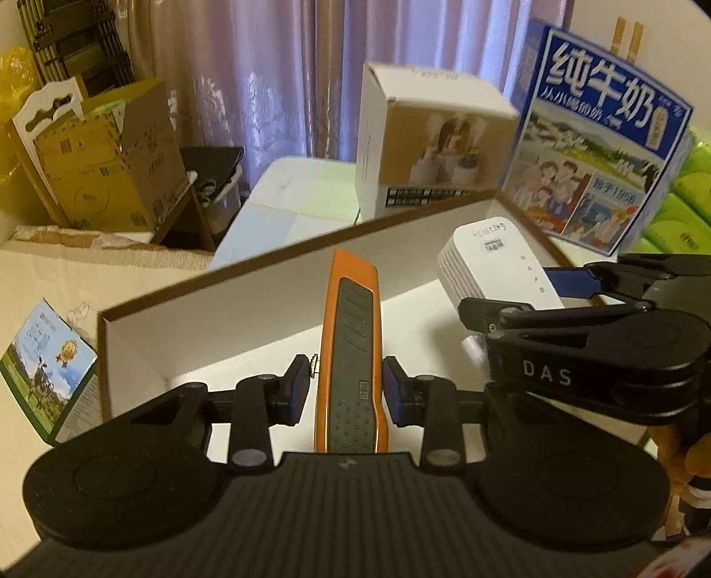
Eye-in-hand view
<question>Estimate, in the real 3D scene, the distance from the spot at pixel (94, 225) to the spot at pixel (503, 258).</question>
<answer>111.1cm</answer>
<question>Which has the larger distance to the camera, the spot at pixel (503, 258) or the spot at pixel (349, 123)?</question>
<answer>the spot at pixel (349, 123)</answer>
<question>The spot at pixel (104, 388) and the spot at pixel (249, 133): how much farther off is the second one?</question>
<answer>120.6cm</answer>
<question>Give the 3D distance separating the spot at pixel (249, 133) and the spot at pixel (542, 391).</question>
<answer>153.4cm</answer>
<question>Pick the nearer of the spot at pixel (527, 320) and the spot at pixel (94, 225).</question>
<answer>the spot at pixel (527, 320)</answer>
